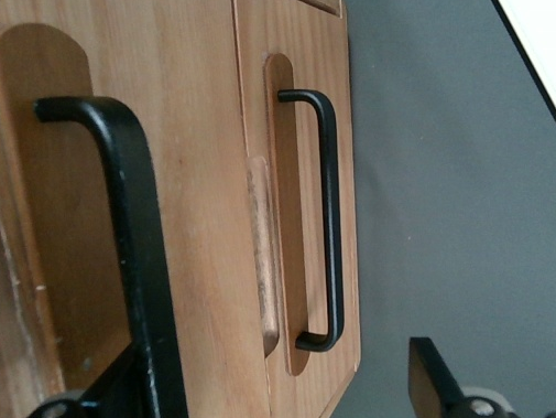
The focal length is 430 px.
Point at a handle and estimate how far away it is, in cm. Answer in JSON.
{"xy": [116, 130], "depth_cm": 11.9}
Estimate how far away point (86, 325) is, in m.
0.14
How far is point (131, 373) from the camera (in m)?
0.12
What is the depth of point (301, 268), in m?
0.29
